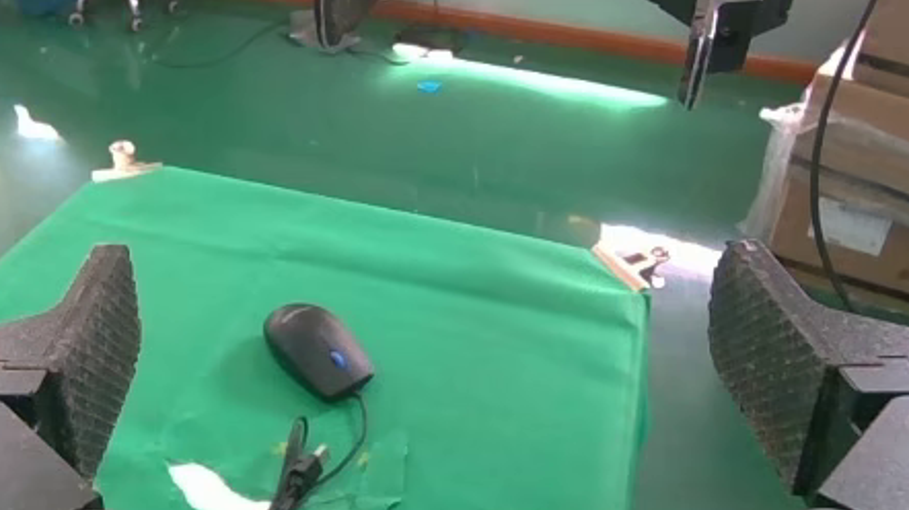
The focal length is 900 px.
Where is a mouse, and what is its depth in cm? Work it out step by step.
Position in the image: (315, 348)
Opposite edges: (280, 306), (352, 393)
Apparent size = sqrt((352 - 280)^2 + (393 - 306)^2) = 113 px
Physical size ≈ 9.5 cm
Distance = focal length * physical size / apparent size = 900 * 9.5 / 113 = 75.7 cm
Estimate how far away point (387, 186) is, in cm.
240.1
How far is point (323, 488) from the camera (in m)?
0.628
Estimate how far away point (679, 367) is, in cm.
179.6
